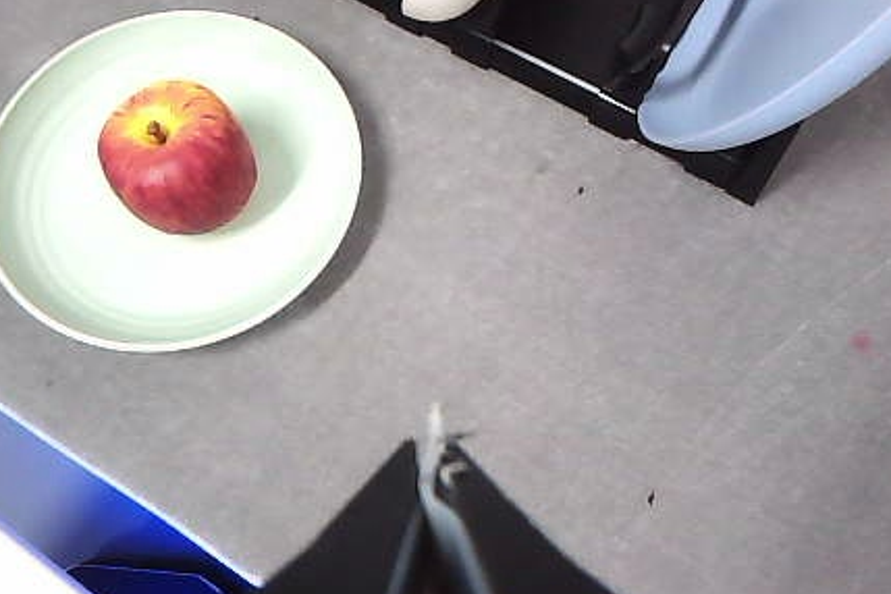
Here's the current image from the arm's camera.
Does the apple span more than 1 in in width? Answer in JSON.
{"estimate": true}
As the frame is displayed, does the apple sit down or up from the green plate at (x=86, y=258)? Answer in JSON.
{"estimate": "up"}
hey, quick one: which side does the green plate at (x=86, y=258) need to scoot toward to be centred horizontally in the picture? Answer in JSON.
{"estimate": "right"}
